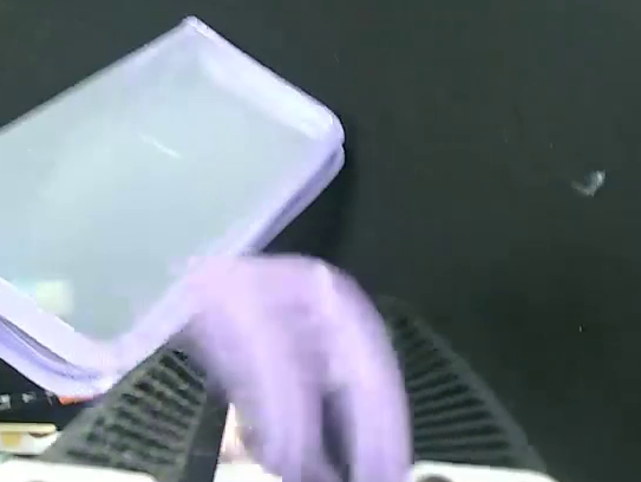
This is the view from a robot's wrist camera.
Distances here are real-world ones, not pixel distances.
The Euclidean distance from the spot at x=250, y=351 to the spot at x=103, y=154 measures 24.9 centimeters.
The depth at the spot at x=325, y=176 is 31.7 centimeters.
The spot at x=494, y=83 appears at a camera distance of 34.7 centimeters.
